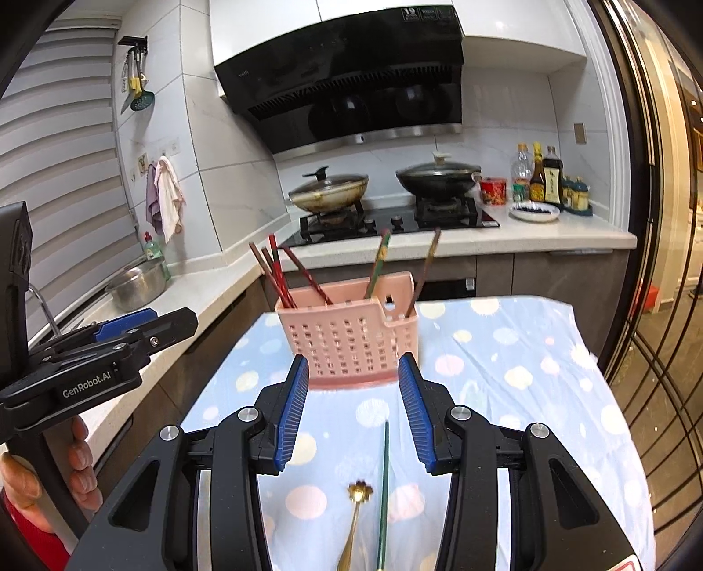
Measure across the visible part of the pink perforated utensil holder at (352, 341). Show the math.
True span ≈ 17.8 cm
Edges: (288, 342), (417, 324)
Apparent span = √((417 − 288)² + (342 − 324)²) = 130 px
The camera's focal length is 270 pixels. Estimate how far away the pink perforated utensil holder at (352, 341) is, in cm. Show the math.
Distance = focal length × true span ÷ apparent span = 270 × 17.8 ÷ 130 = 37.0 cm
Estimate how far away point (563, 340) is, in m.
0.374
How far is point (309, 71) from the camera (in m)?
0.706
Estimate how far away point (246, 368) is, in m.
0.475
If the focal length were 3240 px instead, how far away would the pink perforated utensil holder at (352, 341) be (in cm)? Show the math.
Distance = focal length × true span ÷ apparent span = 3240 × 17.8 ÷ 130 = 443.6 cm
